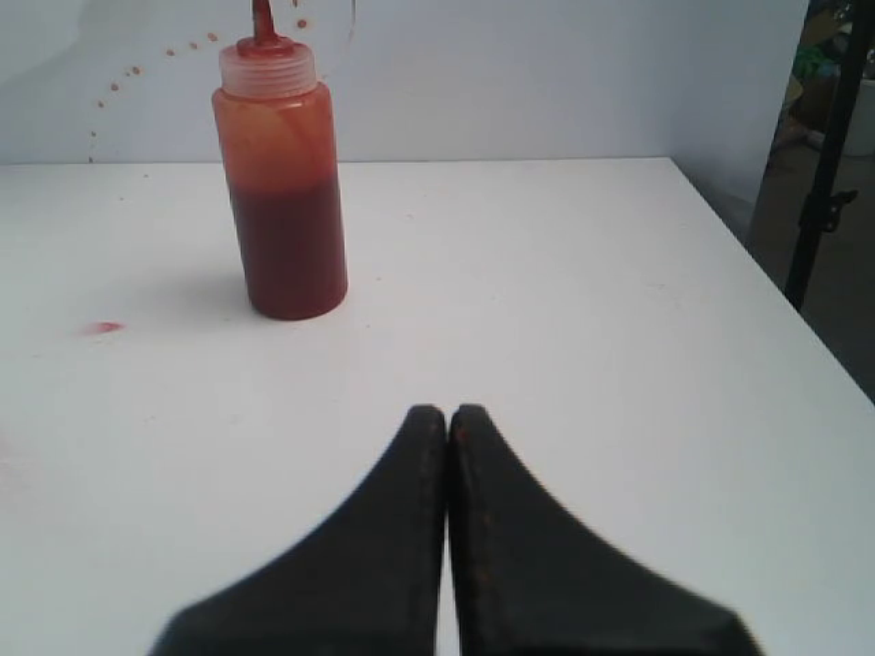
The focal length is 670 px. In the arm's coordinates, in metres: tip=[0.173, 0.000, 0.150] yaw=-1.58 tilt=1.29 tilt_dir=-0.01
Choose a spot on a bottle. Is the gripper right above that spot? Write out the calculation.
Bottle: pixel (280, 179)
Going straight down, the gripper lands: below the image
Offset right in the image ≈ -0.098 m
Offset up in the image ≈ 0.319 m
Image right, in the arm's axes = (cos(yaw), sin(yaw)) = (cos(-1.58), sin(-1.58)) = (-0.009, -1.000)
Image up, in the arm's axes = (-sin(yaw), cos(yaw)) = (1.000, -0.009)
Move = offset right · image right + offset up · image up = -0.098 · (-0.009, -1.000) + 0.319 · (1.000, -0.009) = (0.320, 0.095) m
Target = tip + move = (0.173, 0.000) + (0.320, 0.095) = (0.493, 0.095) m
Distance to move = √(0.320² + 0.095²) = 0.334 m
Lined up (within 0.02 m)? 0.334 ≥ 0.02, so no
